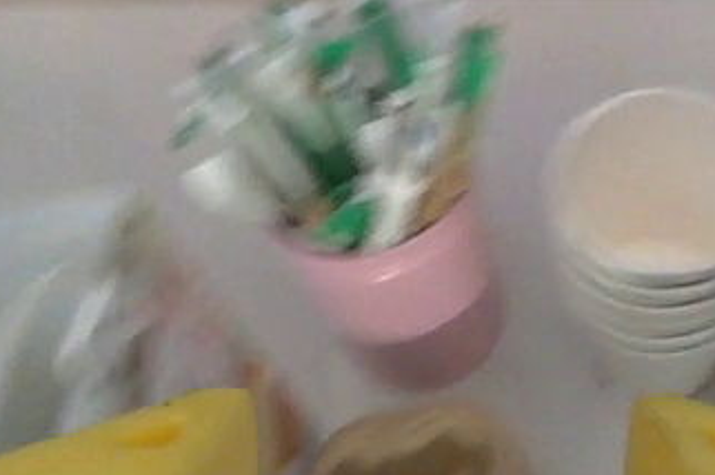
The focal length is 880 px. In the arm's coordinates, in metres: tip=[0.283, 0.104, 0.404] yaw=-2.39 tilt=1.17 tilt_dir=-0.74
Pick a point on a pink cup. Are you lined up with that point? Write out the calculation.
Pink cup: pixel (403, 289)
Spot straight below the gripper: below the image
Gap right in the image ~ -0.065 m
Gap up in the image ~ 0.170 m
Image right, in the arm's axes = (cos(yaw), sin(yaw)) = (cos(-2.39), sin(-2.39)) = (-0.731, -0.683)
Image up, in the arm's axes = (-sin(yaw), cos(yaw)) = (0.683, -0.731)
Move = gap right * image right + gap up * image up = -0.065 * (-0.731, -0.683) + 0.170 * (0.683, -0.731) = (0.164, -0.080) m
Target = tip + move = (0.283, 0.104) + (0.164, -0.080) = (0.447, 0.024) m
Distance to move = sqrt(0.164**2 + (-0.080)**2) = 0.182 m
Lined up (within 0.02 m)? 0.182 >= 0.02, so no
